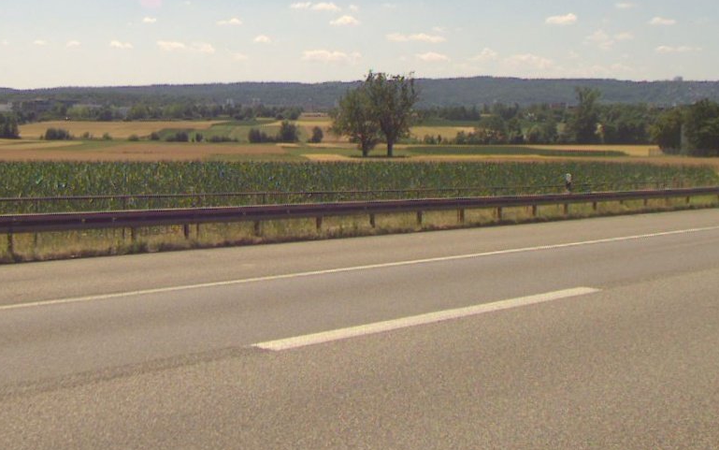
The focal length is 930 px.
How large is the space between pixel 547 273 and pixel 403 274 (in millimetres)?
1946

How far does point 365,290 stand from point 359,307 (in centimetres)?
136

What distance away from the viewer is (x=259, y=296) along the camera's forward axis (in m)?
10.7

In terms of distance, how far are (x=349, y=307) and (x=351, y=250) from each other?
6710mm

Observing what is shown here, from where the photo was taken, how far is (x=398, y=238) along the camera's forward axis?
1988cm

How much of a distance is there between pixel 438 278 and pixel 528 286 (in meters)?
1.24

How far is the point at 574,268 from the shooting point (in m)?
14.5

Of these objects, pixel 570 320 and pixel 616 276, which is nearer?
pixel 570 320

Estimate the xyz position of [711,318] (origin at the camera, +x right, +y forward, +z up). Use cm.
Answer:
(333, 1007, -84)

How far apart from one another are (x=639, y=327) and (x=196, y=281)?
17.3ft

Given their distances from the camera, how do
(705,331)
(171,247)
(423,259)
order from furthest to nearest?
(171,247)
(423,259)
(705,331)

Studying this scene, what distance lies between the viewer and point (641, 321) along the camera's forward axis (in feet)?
32.1

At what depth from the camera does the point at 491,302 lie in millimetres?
10756

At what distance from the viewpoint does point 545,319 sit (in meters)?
9.71

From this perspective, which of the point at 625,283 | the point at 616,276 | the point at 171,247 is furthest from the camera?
the point at 171,247

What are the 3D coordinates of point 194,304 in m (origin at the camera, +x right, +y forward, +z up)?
(-1.78, 9.94, -0.83)

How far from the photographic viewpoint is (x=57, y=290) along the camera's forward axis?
10678mm

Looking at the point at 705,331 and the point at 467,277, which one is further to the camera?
the point at 467,277

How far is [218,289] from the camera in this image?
1113 cm

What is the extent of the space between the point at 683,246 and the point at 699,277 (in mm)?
5128

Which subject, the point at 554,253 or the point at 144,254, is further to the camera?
the point at 554,253

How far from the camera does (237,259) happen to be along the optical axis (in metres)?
14.8

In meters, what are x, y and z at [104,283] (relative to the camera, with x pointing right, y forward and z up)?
(-3.23, 11.52, -0.73)
